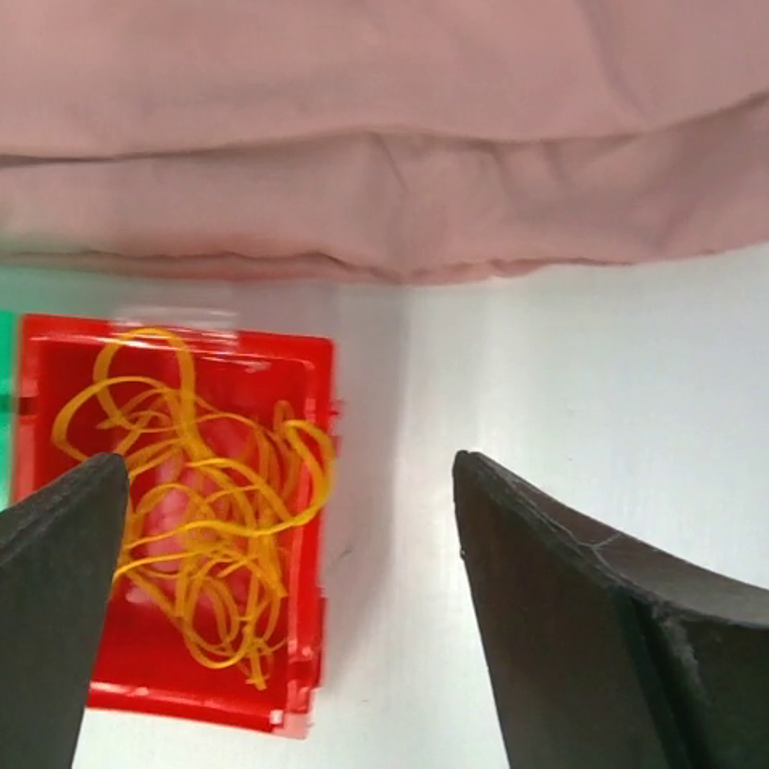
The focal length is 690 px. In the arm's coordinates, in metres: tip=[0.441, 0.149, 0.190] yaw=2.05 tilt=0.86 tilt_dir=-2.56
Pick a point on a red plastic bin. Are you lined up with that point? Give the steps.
Red plastic bin: pixel (289, 364)
Spot straight below the gripper: (319, 424)
Gap right in the image ≈ -0.013 m
Gap up in the image ≈ 0.021 m
Image right, in the arm's axes = (cos(yaw), sin(yaw)) = (cos(2.05), sin(2.05)) = (-0.461, 0.887)
Image up, in the arm's axes = (-sin(yaw), cos(yaw)) = (-0.887, -0.461)
Move = gap right * image right + gap up * image up = -0.013 * (-0.461, 0.887) + 0.021 * (-0.887, -0.461) = (-0.013, -0.021) m
Goal = tip + move = (0.441, 0.149) + (-0.013, -0.021) = (0.428, 0.128) m
Length of the move = sqrt((-0.013)^2 + (-0.021)^2) = 0.025 m
Lined up (within 0.02 m)? 0.025 >= 0.02, so no
